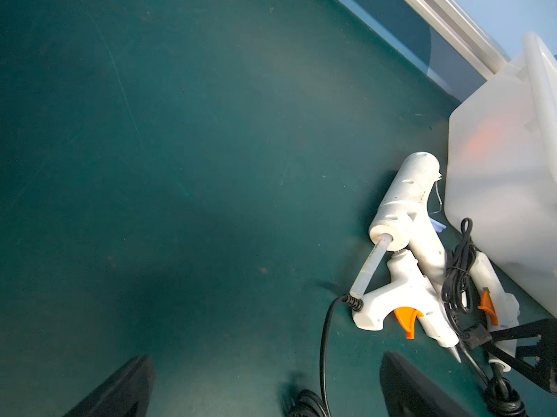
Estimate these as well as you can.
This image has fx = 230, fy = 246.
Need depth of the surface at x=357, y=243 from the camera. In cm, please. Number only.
23.7
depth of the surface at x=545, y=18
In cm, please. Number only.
38.1
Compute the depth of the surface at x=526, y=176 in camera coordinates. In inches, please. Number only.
9.8
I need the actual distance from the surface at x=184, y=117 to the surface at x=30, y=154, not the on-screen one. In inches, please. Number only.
3.9
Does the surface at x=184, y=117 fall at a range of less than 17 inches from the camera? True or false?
true
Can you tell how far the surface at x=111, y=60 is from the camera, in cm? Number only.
18.1
